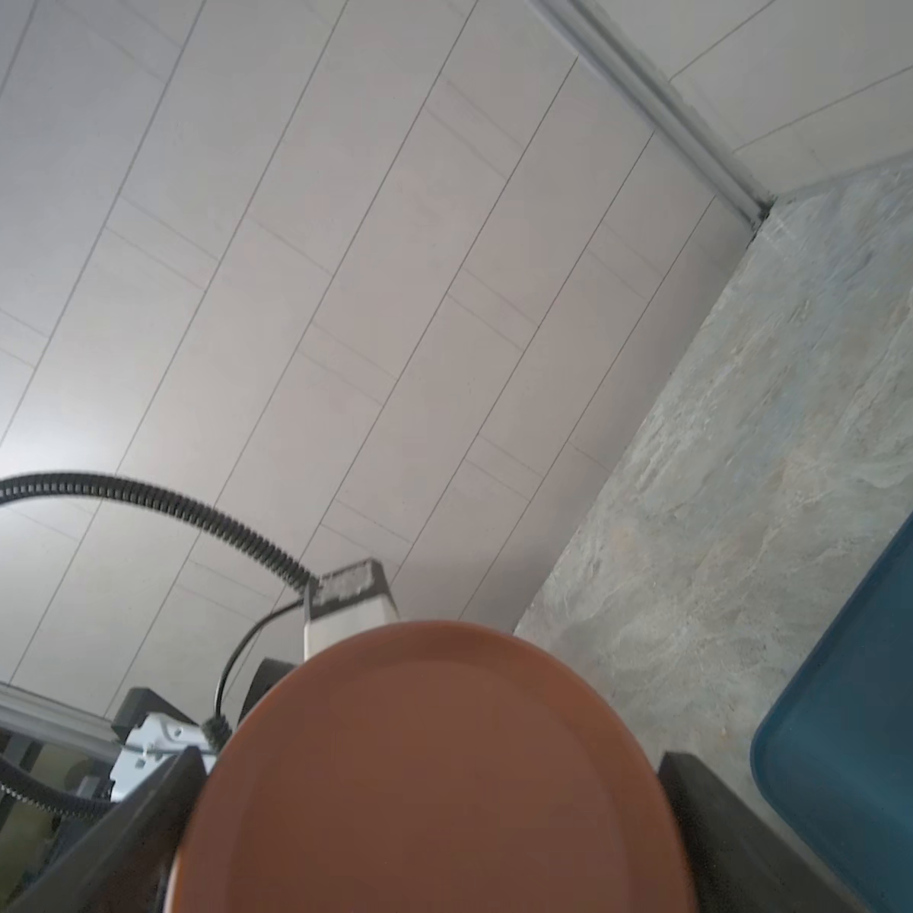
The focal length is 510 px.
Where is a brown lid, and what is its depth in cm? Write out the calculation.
Position in the image: (433, 774)
Edges: (214, 767), (650, 767)
Span in the image = 650 − 214 = 436 px
Real span ≈ 7.0 cm
Depth = focal length × real span ÷ span in the image = 510 × 7.0 ÷ 436 = 8.2 cm
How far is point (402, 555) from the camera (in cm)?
74.2
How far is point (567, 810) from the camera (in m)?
0.083
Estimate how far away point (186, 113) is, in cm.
57.0
